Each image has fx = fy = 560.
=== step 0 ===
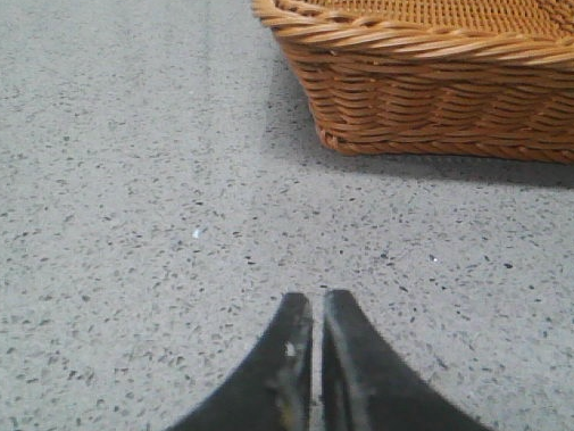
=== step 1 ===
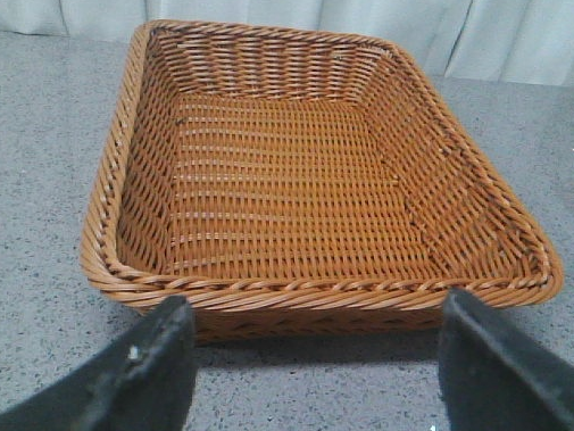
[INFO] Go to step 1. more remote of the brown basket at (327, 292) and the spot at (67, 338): The spot at (67, 338)
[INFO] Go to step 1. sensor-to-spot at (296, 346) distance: 12.3 inches
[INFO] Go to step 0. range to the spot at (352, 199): 9.0 inches
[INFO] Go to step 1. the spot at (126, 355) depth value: 3.4 inches
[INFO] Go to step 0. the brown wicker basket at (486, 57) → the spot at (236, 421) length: 6.6 inches
